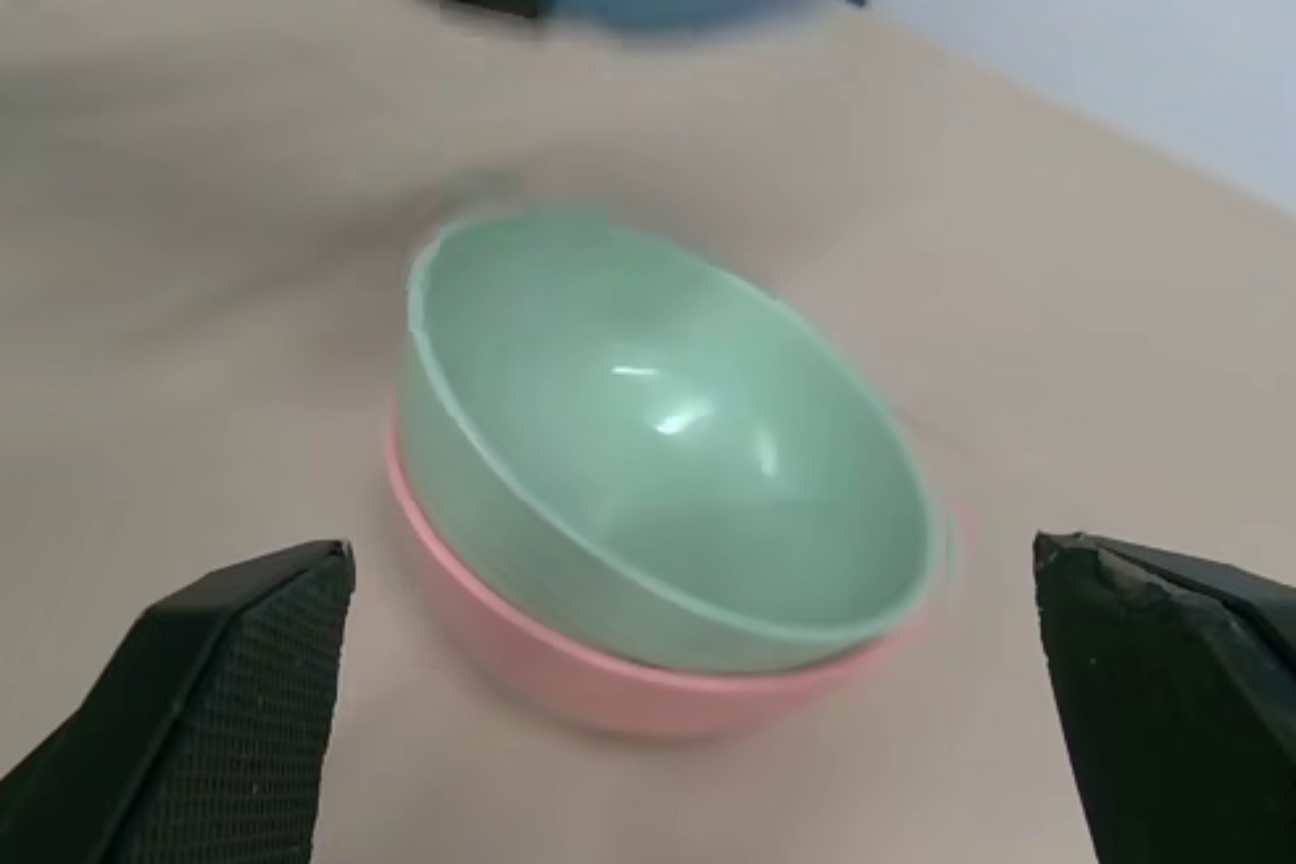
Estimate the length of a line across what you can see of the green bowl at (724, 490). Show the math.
True size: about 12.0 cm
Opposite edges: (409, 333), (925, 591)
Size in the image = sqrt((925 - 409)^2 + (591 - 333)^2) = 577 px
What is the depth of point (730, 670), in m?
0.203
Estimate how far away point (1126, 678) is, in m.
0.082
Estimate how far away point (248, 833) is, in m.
0.074
